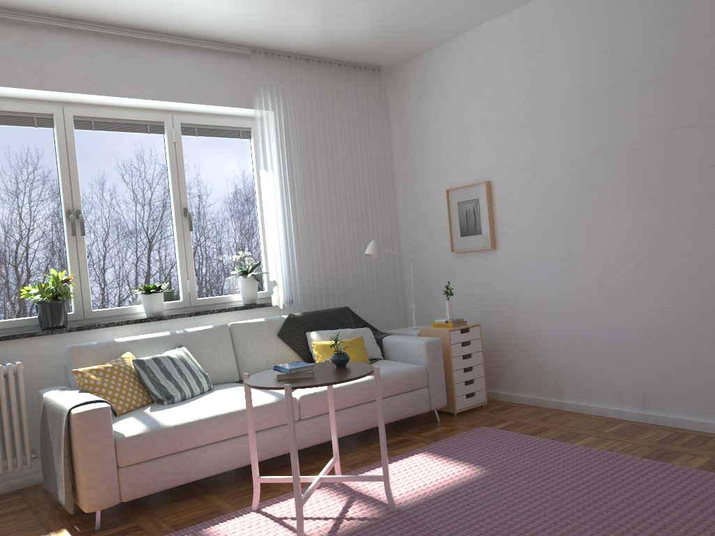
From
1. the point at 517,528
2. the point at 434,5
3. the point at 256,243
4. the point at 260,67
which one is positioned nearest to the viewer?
the point at 517,528

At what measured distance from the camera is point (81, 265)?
4223 mm

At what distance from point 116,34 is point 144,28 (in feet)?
0.64

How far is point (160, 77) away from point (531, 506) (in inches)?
143

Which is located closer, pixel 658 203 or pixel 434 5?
pixel 658 203

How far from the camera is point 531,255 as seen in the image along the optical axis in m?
4.54

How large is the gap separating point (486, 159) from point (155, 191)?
2521mm

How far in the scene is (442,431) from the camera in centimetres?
416

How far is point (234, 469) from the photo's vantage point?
3.75 meters

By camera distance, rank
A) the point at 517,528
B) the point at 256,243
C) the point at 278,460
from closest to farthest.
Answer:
the point at 517,528 < the point at 278,460 < the point at 256,243

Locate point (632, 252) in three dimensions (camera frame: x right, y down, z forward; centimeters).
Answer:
(175, -16, 393)

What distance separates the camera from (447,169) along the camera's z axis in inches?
202

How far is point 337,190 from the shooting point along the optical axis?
5186 mm

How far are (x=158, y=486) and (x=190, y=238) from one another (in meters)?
2.09

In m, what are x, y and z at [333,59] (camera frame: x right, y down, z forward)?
(-0.20, -1.85, 5.22)

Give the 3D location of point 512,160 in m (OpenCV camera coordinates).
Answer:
(1.15, -0.88, 4.60)

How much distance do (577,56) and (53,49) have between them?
3.41 meters

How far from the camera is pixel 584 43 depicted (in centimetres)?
407

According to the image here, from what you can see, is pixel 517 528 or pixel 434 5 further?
pixel 434 5

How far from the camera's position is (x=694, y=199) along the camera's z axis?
3604 mm

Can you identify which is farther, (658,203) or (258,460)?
(658,203)

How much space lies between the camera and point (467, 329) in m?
4.76

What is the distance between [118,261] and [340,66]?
243 cm
